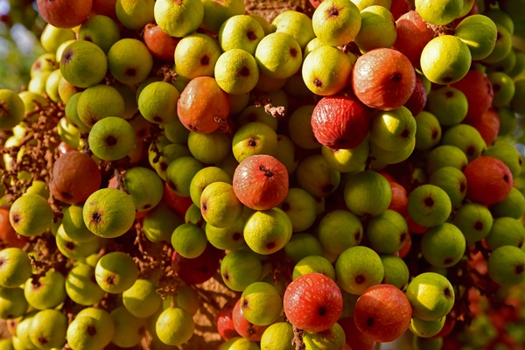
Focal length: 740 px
the large red fig at x=383, y=79, width
Answer:
3.5 centimeters
Could you tell me the width of the small green fruit at x=108, y=213?
Answer:
2.9 centimeters
What's the distance to the large red fig at x=383, y=79 from the camera position?
Answer:
40.7 centimeters
